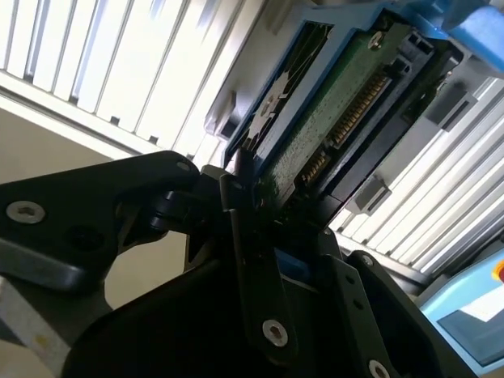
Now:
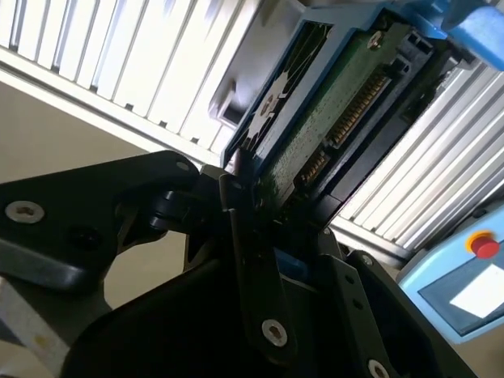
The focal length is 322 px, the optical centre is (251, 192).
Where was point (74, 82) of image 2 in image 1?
[51, 93]
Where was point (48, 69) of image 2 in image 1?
[21, 78]
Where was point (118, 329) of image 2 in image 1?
on the gripper
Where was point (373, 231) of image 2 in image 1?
[388, 255]
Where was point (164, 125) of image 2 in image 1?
[155, 140]
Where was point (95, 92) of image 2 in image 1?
[74, 104]
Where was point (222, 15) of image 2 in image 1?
[219, 17]
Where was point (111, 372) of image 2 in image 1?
on the gripper
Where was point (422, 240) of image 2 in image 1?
[440, 265]
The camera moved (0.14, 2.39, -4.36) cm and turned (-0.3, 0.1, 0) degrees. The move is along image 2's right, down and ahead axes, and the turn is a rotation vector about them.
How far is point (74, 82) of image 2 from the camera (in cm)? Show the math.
In image 1: (51, 93)
Lens distortion: small
With the camera's turn undone = (51, 93) rotated by (0.3, -0.1, 0) degrees = (50, 91)
Disparity in x = 50 - 74 = -24 px
Pixels from centre = 50 - 251 = -201 px
Depth = (focal length · move right - pixels from centre · move ahead) / disparity = (322 · 0.14 - (-201) · (-4.36)) / (-24) = (45.08 - 876.36) / (-24) = -831.28 / (-24) = 34.6 cm
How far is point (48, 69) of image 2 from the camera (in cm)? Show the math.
In image 1: (21, 78)
Lens distortion: small
With the camera's turn undone = (21, 78) rotated by (0.3, -0.1, 0) degrees = (20, 76)
Disparity in x = 20 - 48 = -28 px
Pixels from centre = 20 - 251 = -231 px
Depth = (focal length · move right - pixels from centre · move ahead) / disparity = (322 · 0.14 - (-231) · (-4.36)) / (-28) = (45.08 - 1007.16) / (-28) = -962.08 / (-28) = 34.4 cm
